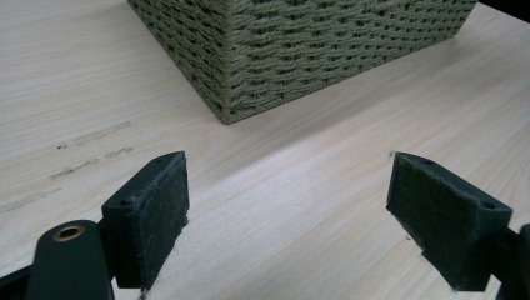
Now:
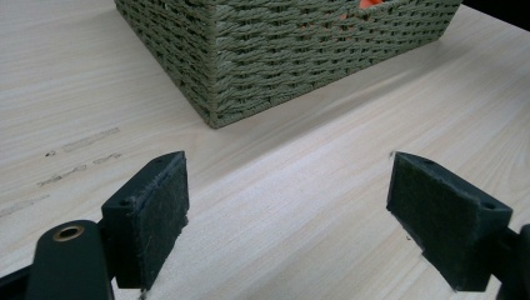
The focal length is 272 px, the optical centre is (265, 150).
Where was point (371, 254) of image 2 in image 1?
[387, 255]
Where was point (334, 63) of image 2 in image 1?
[348, 59]
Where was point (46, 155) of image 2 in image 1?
[58, 148]
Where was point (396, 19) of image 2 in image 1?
[413, 15]
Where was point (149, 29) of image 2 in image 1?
[161, 22]
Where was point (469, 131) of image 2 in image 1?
[486, 132]
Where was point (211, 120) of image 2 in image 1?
[224, 115]
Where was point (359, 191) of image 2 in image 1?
[373, 191]
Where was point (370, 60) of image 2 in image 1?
[384, 57]
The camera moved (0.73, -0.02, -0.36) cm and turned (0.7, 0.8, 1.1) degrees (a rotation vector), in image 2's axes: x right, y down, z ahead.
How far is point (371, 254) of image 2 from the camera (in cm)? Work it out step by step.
Match in image 1: (387, 255)
Lens distortion: small
Corrected for the turn = (387, 255) rotated by (-0.7, -0.8, -1.1) degrees = (385, 256)
Shift in x = 385 - 371 = 14 px
Pixels from centre = 385 - 265 = 120 px
Depth = (focal length * move right - pixels from centre * move ahead) / shift = (272 * 0.73 - 120 * (-0.36)) / 14 = (198.56 - (-43.2)) / 14 = 241.76 / 14 = 17.3 cm
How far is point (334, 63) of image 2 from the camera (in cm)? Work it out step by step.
Match in image 1: (348, 59)
Lens distortion: small
Corrected for the turn = (348, 59) rotated by (-0.7, -0.8, -1.1) degrees = (342, 62)
Shift in x = 342 - 334 = 8 px, too small to triangulate
Estimated depth: about 27.4 cm
